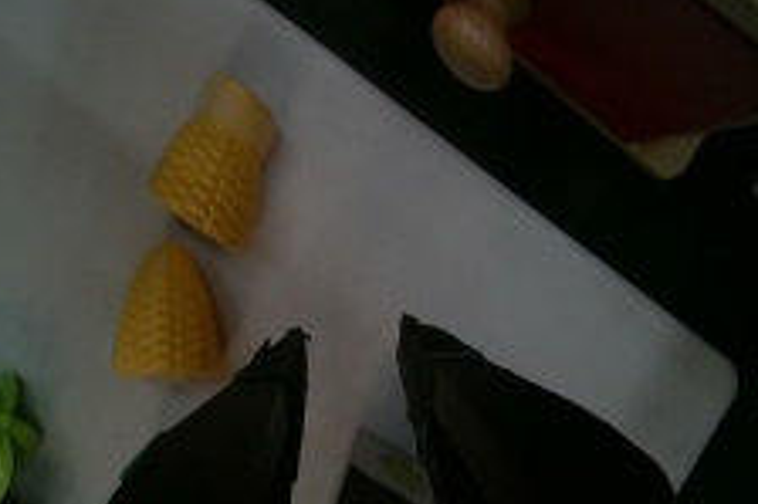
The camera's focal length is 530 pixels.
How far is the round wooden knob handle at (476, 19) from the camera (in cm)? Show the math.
Actual size ≈ 2.1 cm
Opposite edges: (441, 9), (509, 29)
Size in the image = sqrt((509 - 441)^2 + (29 - 9)^2) = 71 px
Distance = focal length * actual size / size in the image = 530 * 2.1 / 71 = 15.7 cm
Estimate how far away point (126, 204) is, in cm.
22.7
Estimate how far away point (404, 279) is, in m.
0.212
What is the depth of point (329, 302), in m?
0.219
